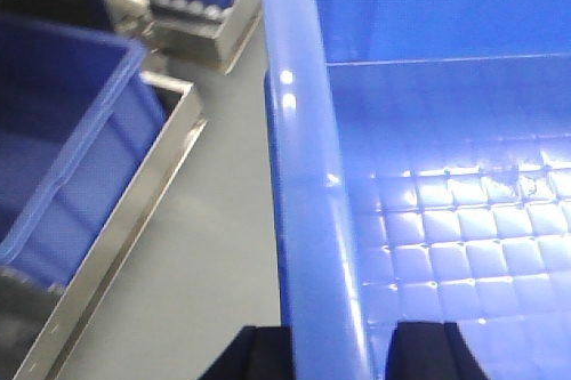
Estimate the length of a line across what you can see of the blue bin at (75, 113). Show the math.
True size ≈ 42.2 cm
Edges: (75, 29), (75, 269)
Apparent size = 269 - 29 = 240 px
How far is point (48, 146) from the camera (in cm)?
114.4
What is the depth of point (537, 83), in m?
0.347
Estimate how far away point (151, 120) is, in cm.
103.3
